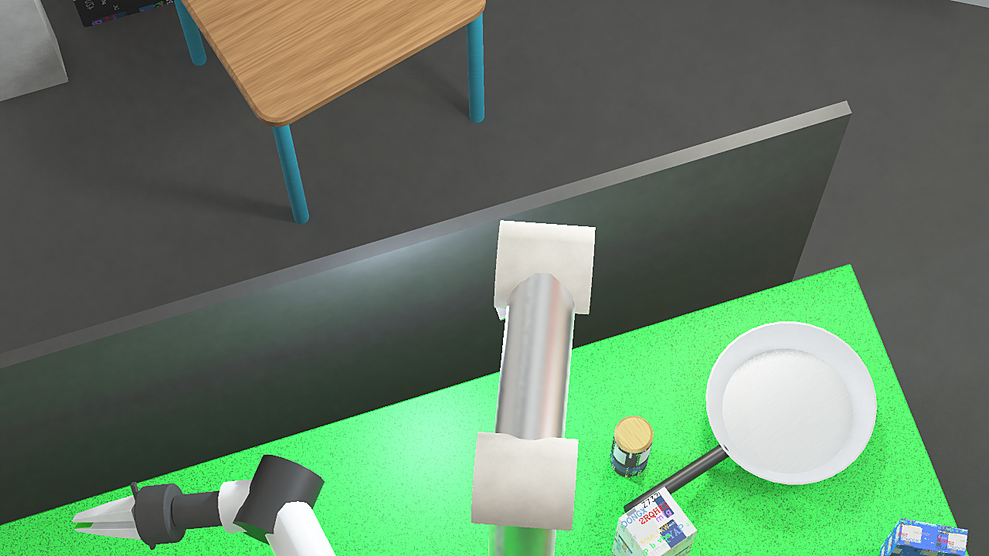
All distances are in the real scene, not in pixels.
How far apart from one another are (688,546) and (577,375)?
0.347 m

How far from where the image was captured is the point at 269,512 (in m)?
2.789

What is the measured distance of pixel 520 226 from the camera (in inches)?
101.54

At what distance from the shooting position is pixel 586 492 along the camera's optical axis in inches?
121.04

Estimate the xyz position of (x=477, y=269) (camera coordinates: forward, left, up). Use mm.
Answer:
(3099, 25, 11)

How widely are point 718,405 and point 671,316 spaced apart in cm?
49.9

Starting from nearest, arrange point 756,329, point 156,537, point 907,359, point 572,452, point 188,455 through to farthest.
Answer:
point 572,452, point 156,537, point 756,329, point 188,455, point 907,359

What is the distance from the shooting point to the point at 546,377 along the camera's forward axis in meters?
2.481

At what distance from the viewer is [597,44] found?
13.576ft

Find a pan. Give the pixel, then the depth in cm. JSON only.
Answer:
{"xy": [784, 407], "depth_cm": 311.3}

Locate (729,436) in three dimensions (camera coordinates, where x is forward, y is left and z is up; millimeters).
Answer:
(3097, -332, -225)

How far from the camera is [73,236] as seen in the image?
13.141 feet

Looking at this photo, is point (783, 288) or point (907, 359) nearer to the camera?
point (783, 288)

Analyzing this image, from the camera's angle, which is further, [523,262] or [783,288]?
[783,288]

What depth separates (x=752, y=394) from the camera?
312.0 cm

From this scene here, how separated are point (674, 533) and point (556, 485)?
480 millimetres

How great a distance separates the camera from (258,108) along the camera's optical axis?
11.773 ft

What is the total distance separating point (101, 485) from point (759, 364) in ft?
3.513
